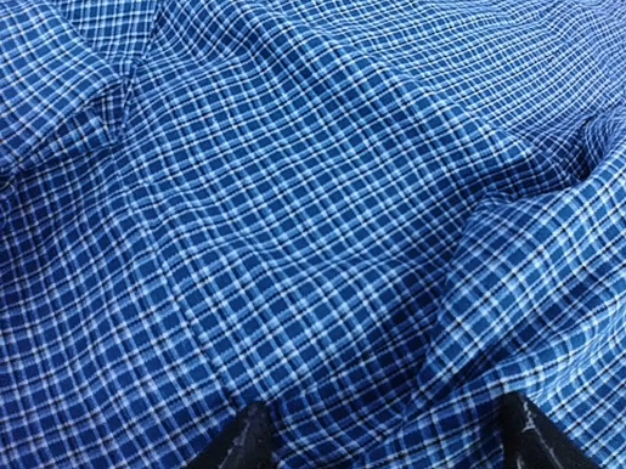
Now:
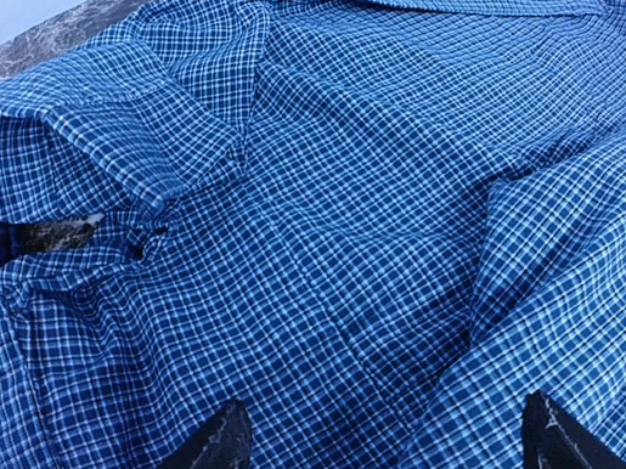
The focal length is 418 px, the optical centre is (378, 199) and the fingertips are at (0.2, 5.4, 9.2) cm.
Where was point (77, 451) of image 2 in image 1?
out of view
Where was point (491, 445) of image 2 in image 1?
out of view
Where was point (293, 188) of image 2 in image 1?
[188, 165]
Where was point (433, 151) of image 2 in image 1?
[414, 127]
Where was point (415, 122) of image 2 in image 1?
[391, 79]
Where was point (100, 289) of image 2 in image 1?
out of view
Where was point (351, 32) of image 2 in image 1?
out of view
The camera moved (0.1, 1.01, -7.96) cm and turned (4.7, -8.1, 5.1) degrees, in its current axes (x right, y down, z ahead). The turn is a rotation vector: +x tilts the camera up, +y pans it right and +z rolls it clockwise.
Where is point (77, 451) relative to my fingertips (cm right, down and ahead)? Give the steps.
Match in image 1: out of view, so can't triangulate
Depth by eye ≈ 10.1 cm
Right of the camera ≈ -10.6 cm
Down from the camera ≈ 8.8 cm
From the fingertips = (right, down, depth) - fingertips = (-10.6, 8.8, 10.1) - (0.2, 5.4, 9.2) = (-10.8, 3.4, 0.9) cm
Would closing now pinch that exact spot? no
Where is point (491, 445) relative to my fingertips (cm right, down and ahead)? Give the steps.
Match in image 1: out of view, so can't triangulate
Depth by eye ≈ 11.8 cm
Right of the camera ≈ 3.7 cm
Down from the camera ≈ 8.1 cm
From the fingertips = (right, down, depth) - fingertips = (3.7, 8.1, 11.8) - (0.2, 5.4, 9.2) = (3.5, 2.7, 2.6) cm
Would closing now pinch that exact spot? no
